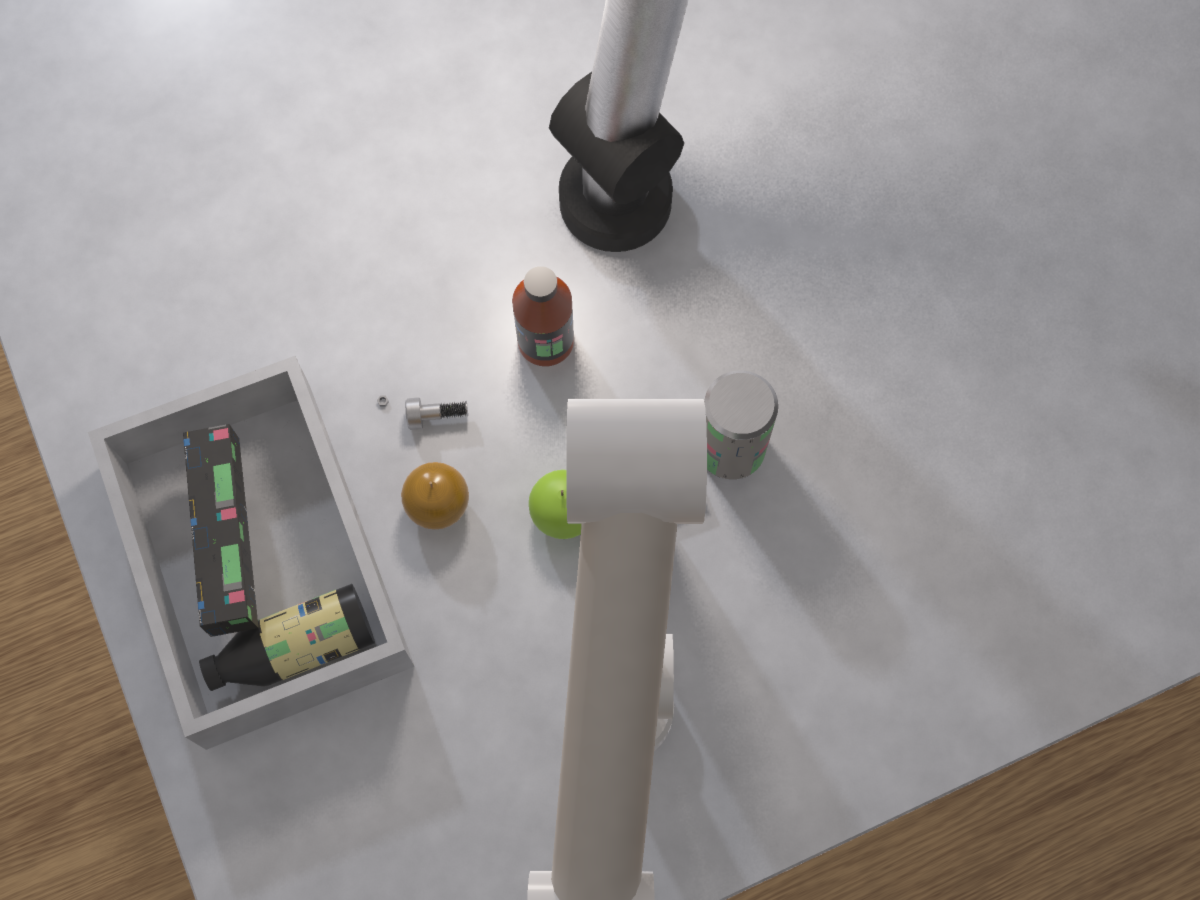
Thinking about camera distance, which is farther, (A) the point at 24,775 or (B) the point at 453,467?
(A) the point at 24,775

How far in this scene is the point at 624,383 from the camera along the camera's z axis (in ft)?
4.951

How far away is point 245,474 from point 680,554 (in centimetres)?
42.2

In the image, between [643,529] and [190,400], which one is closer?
[643,529]

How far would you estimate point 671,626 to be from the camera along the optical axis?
1.429 meters

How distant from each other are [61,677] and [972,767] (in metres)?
1.398

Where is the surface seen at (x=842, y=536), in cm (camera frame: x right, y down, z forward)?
(22.9, 8.2, 145.7)

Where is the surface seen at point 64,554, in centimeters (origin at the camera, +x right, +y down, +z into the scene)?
(-79.5, 15.5, 229.2)

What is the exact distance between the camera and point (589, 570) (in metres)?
0.848

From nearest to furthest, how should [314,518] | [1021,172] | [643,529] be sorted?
[643,529] → [314,518] → [1021,172]

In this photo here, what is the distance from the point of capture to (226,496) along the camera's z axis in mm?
1383

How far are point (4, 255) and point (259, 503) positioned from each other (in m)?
0.382

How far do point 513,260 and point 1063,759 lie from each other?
1163 mm

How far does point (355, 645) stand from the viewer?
138.2cm

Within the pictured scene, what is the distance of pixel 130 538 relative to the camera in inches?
54.36

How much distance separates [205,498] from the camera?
138.4cm

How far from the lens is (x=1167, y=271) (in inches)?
60.91
